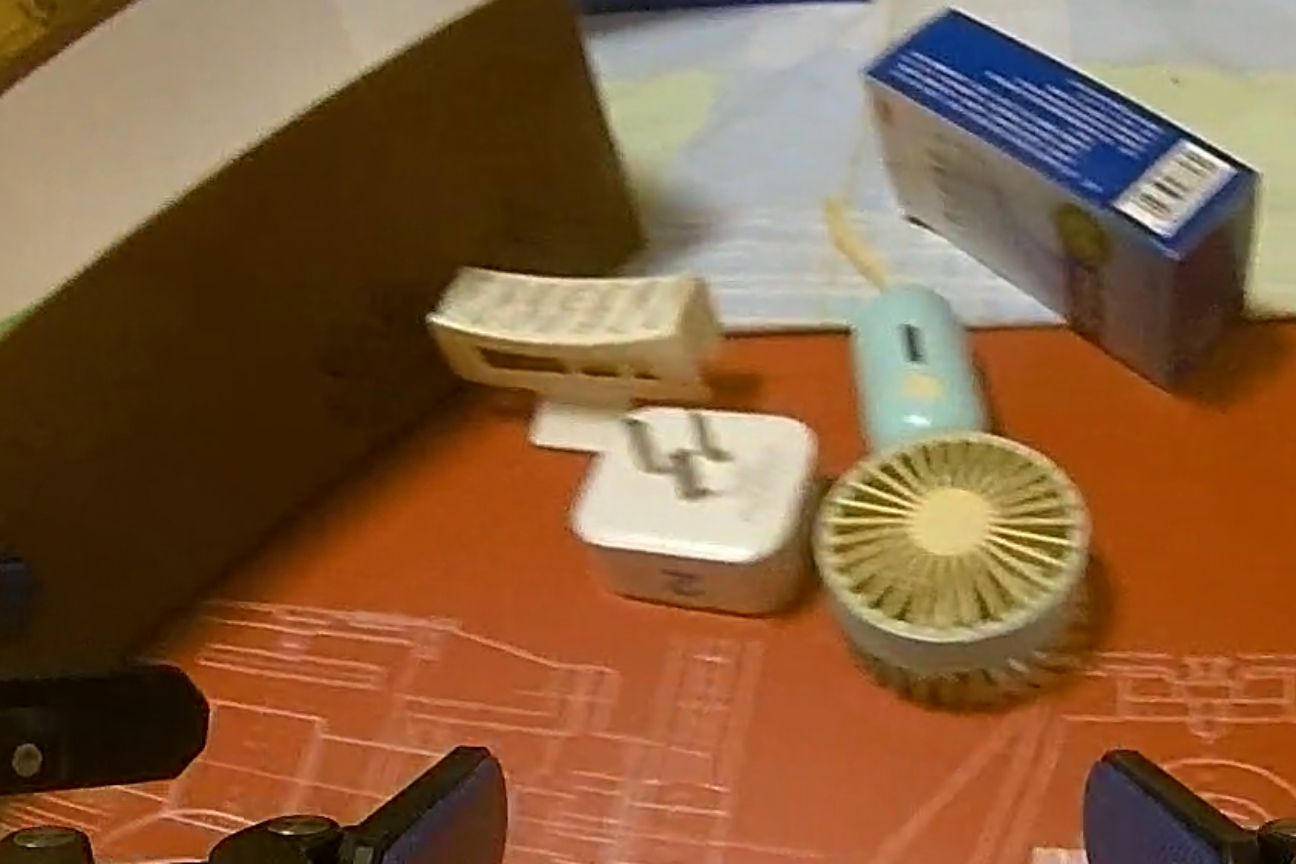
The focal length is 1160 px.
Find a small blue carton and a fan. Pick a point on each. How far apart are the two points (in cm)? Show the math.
Small blue carton: at (1034, 165), depth: about 29.8 cm
Fan: at (957, 542), depth: about 26.5 cm
Gap in the image plane: about 10.3 cm
Depth gap = 29.8 - 26.5 = 3.3 cm
Straight-line distance = sqrt(gap in the image plane^2 + depth gap^2) = sqrt(10.3^2 + 3.3^2) = 10.8 cm
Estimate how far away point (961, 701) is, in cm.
27.6
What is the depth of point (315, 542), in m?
0.34
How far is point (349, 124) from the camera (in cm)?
29.4
